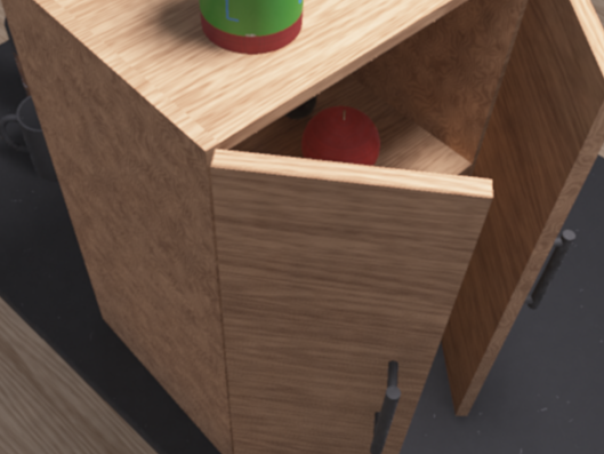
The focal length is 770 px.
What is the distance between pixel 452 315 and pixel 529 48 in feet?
1.18

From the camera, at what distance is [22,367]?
1.68 meters

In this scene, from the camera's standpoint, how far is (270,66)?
498 mm

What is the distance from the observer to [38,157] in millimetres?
1057

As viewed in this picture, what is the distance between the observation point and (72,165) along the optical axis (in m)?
0.69

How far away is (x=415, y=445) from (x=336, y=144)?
0.37 m

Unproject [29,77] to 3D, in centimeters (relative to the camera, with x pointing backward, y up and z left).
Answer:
(-63.9, 12.5, 22.8)

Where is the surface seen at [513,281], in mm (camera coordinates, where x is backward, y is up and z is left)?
(-689, -49, -188)

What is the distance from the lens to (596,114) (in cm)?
51.7

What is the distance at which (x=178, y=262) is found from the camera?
0.60 meters

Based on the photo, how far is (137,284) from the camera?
0.74m

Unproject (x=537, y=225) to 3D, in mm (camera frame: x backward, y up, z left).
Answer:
(-628, 1, -190)

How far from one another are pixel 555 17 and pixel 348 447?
42.9 centimetres

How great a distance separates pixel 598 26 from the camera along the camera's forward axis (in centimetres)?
53.5

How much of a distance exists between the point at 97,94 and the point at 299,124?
0.31 meters

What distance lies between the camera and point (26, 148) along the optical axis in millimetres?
1092

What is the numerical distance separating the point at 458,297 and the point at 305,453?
0.814 feet
